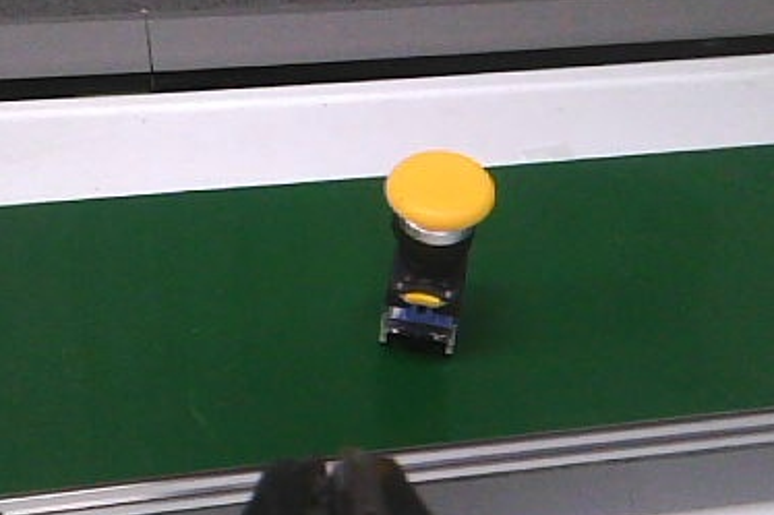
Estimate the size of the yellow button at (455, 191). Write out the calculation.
True size ≈ 3.6 cm
Edges: (385, 191), (493, 191)
Apparent size = 493 − 385 = 108 px
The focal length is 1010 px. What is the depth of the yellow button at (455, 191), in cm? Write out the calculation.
Distance from the camera = focal length × true size ÷ apparent size = 1010 × 3.6 ÷ 108 = 33.7 cm
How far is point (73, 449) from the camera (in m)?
0.36
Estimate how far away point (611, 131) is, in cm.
59.7
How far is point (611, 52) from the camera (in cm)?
64.5
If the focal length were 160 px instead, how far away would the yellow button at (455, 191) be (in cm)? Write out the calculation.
Distance from the camera = focal length × true size ÷ apparent size = 160 × 3.6 ÷ 108 = 5.3 cm
